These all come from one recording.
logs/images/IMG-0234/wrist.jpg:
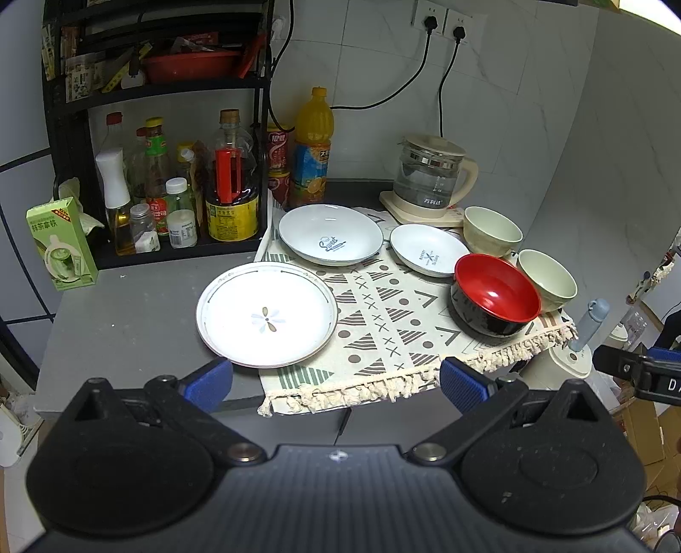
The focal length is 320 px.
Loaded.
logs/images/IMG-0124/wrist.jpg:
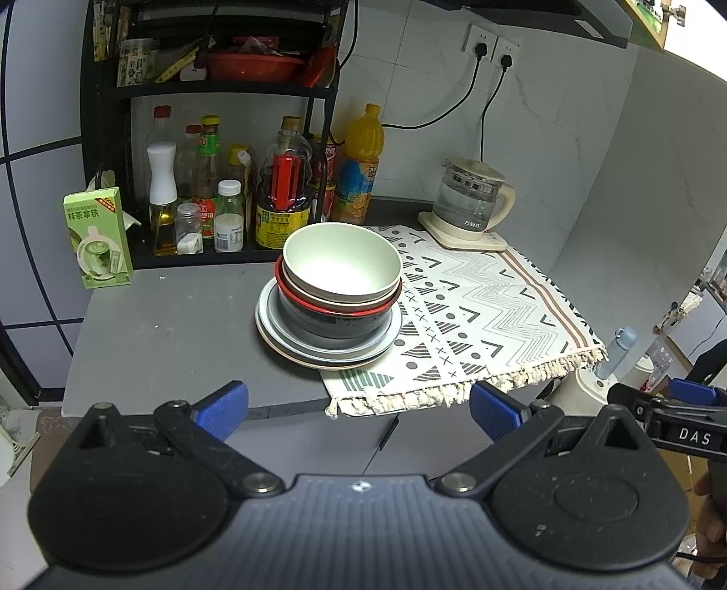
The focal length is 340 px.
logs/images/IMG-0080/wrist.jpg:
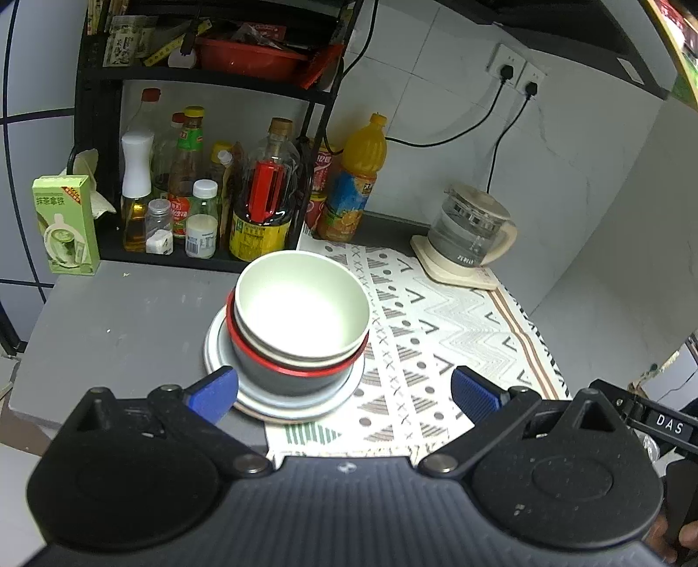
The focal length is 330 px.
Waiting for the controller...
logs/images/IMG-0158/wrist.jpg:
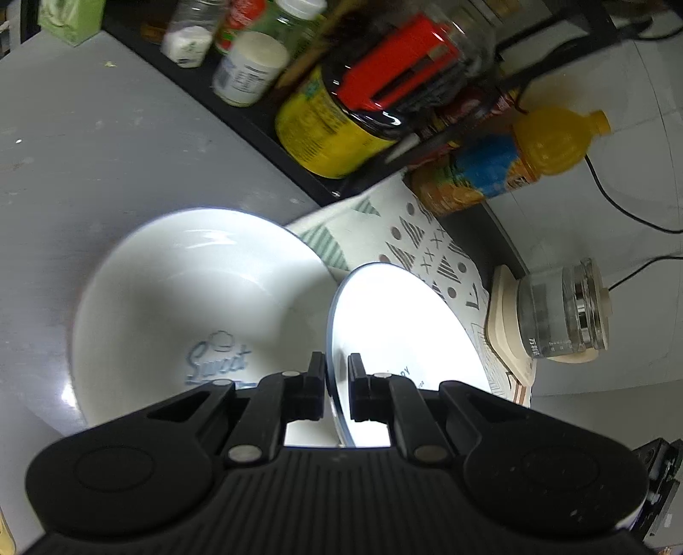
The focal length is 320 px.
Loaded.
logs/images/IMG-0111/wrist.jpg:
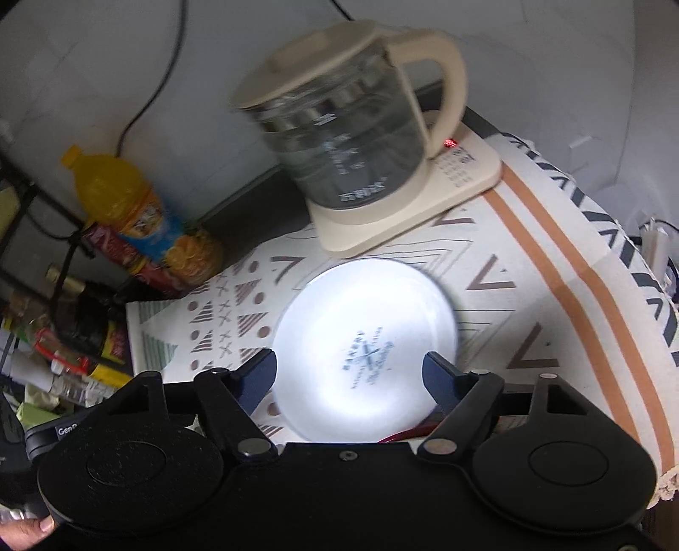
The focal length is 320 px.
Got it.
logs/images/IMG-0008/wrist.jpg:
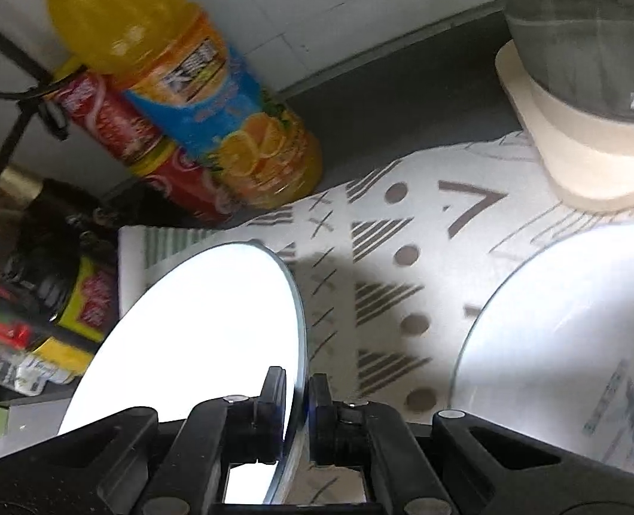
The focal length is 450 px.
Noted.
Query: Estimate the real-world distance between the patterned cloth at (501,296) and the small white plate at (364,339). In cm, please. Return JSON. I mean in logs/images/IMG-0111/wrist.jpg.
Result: {"answer_cm": 12.8}
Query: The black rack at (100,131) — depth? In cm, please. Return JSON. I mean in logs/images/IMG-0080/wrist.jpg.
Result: {"answer_cm": 41.9}
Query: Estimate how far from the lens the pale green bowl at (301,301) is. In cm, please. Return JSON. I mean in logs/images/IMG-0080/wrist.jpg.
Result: {"answer_cm": 39.7}
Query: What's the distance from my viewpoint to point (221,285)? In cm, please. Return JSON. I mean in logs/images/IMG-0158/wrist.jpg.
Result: {"answer_cm": 21.9}
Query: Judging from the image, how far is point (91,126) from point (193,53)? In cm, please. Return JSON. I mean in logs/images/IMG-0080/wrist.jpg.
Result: {"answer_cm": 25.6}
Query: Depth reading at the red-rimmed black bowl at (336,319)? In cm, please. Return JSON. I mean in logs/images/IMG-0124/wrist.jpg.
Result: {"answer_cm": 38.0}
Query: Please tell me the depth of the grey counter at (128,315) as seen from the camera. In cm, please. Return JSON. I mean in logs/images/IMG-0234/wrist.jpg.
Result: {"answer_cm": 41.4}
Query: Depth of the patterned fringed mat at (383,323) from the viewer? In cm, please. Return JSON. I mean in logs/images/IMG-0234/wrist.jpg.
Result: {"answer_cm": 47.2}
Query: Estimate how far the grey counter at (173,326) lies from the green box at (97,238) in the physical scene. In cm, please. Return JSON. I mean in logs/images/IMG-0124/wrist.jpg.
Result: {"answer_cm": 19.1}
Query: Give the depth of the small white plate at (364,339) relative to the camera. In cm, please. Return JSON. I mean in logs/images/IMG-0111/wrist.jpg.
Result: {"answer_cm": 28.3}
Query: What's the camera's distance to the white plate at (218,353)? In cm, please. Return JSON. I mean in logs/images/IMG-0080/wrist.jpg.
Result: {"answer_cm": 35.6}
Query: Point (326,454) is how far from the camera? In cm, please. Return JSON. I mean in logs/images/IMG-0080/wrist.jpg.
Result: {"answer_cm": 34.1}
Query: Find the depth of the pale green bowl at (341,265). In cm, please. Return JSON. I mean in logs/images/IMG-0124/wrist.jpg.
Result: {"answer_cm": 47.1}
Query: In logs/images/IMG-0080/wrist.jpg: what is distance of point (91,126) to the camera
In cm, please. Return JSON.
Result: {"answer_cm": 39.4}
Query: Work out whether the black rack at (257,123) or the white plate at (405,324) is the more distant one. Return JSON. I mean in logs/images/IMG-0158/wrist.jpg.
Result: {"answer": "black rack"}
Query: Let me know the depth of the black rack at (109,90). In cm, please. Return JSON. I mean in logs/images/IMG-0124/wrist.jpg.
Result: {"answer_cm": 33.1}
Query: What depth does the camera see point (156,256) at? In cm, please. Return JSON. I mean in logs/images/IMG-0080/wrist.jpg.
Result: {"answer_cm": 45.9}
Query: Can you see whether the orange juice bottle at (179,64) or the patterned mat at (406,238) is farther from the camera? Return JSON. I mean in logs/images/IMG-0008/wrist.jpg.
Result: {"answer": "patterned mat"}
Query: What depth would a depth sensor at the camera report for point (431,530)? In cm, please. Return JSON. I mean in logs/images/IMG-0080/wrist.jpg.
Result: {"answer_cm": 4.1}
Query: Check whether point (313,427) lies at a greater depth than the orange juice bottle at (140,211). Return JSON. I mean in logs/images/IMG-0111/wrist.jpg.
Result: {"answer": false}
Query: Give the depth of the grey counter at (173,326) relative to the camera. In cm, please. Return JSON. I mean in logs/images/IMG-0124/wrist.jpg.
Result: {"answer_cm": 42.8}
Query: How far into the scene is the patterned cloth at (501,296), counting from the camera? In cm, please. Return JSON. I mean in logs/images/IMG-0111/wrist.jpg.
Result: {"answer_cm": 25.0}
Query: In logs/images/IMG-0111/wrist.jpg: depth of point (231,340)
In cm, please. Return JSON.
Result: {"answer_cm": 35.8}
